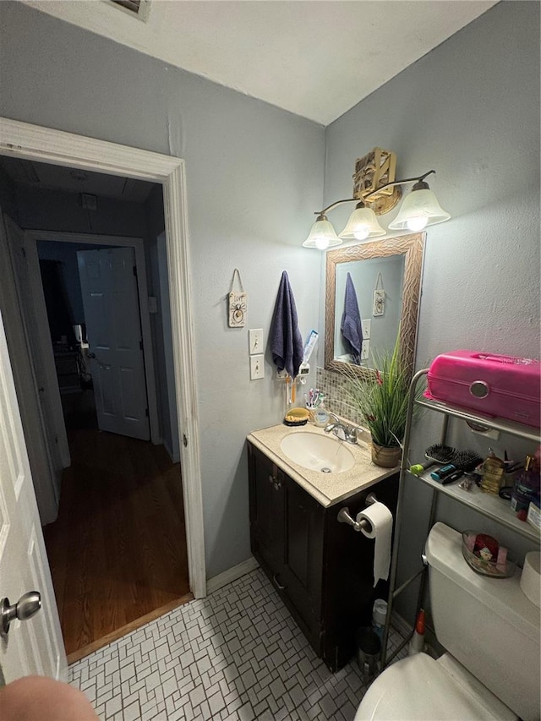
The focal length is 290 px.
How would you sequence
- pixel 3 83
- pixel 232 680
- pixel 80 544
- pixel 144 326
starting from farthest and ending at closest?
1. pixel 144 326
2. pixel 80 544
3. pixel 232 680
4. pixel 3 83

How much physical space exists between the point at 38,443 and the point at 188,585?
1379mm

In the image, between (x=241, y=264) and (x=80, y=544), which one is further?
(x=80, y=544)

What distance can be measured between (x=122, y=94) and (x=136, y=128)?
11 cm

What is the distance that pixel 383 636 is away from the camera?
1161 mm

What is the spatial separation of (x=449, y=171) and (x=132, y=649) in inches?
95.6

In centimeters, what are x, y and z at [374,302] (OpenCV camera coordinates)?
(51, -28, 143)

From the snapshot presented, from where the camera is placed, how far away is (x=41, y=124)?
0.98 meters

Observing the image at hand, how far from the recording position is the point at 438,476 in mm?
949

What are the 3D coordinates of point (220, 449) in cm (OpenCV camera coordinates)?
(-27, 47, 155)

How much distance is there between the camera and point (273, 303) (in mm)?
1561

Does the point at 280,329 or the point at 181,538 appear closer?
the point at 280,329

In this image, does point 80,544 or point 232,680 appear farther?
point 80,544

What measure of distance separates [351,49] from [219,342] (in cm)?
125

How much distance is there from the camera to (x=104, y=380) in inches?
130

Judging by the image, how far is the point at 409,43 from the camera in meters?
1.05

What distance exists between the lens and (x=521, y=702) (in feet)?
2.75

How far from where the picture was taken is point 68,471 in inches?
108

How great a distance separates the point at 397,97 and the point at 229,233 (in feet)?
2.89

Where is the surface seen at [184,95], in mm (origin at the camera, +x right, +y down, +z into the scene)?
(-348, -1074, 1186)

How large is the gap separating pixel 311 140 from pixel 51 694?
2105 millimetres

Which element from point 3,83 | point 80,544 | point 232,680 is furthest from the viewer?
point 80,544

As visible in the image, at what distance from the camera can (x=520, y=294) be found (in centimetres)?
92
